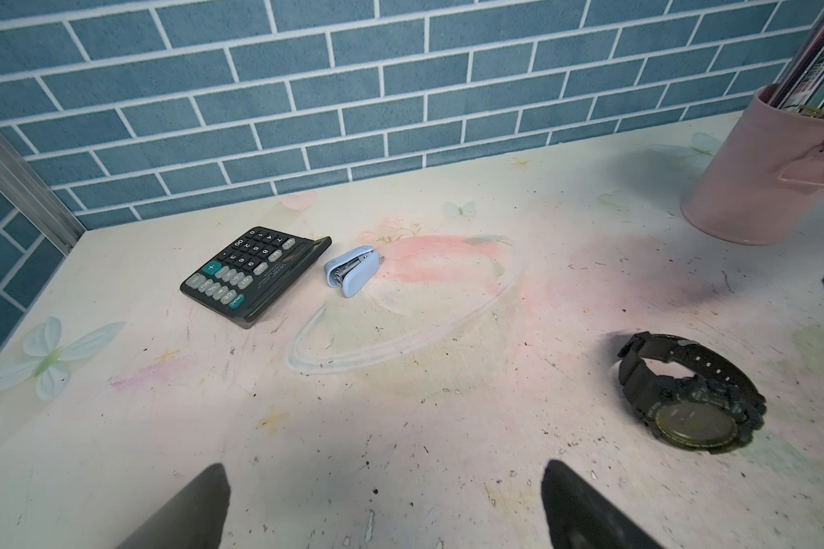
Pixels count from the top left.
On the wrist cam picture, the pink cup is away from where the fingers aim, vertically, by 1.9 cm up.
The big watch lies to the gripper's right.
Aligning the TCP with the pink cup requires a shift to the right.
In the gripper's forward direction, the gap from the tips to the big watch measures 8.1 cm.
